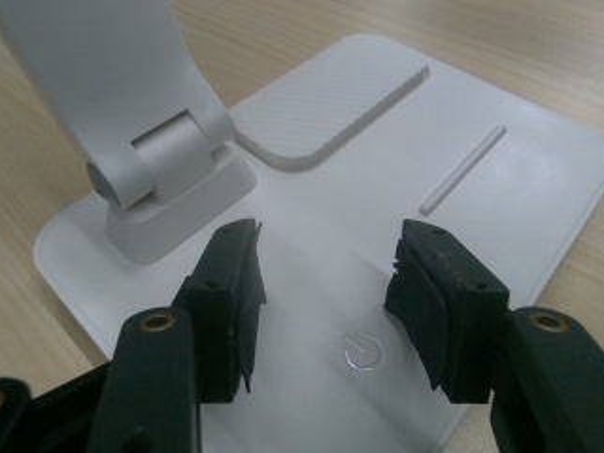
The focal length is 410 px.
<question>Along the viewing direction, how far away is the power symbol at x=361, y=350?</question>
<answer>approximately 102 millimeters</answer>
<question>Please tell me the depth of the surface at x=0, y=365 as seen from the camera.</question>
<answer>approximately 114 millimeters</answer>
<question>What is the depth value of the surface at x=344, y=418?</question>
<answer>approximately 92 millimeters</answer>
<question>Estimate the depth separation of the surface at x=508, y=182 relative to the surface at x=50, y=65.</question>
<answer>approximately 49 millimeters</answer>
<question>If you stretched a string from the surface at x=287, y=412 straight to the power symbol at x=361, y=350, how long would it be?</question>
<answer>approximately 23 millimeters</answer>
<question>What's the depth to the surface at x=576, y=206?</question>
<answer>approximately 132 millimeters</answer>
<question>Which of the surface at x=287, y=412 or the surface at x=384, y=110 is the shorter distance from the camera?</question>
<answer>the surface at x=287, y=412</answer>
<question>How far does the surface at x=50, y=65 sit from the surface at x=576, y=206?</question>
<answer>approximately 152 millimeters</answer>
